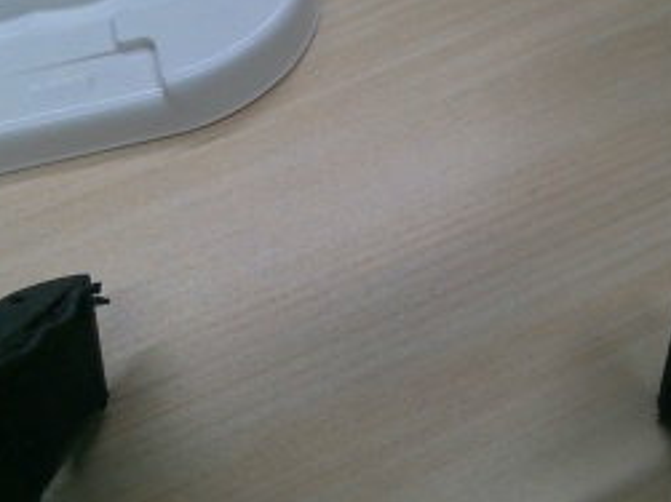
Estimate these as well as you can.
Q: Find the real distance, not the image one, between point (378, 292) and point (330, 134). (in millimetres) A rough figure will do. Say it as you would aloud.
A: Thirty-seven millimetres.
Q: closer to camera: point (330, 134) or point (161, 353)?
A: Point (161, 353).
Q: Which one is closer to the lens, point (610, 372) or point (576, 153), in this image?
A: Point (610, 372).
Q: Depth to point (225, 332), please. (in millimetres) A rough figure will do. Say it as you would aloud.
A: One hundred four millimetres.
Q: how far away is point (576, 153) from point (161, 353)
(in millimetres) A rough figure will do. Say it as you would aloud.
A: Ninety-two millimetres.
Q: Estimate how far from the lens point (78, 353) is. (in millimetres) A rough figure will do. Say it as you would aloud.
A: Seventy-eight millimetres.
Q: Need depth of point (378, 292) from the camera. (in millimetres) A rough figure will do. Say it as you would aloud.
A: One hundred eight millimetres.
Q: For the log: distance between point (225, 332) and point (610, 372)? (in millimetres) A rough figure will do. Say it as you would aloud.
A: Sixty-eight millimetres.
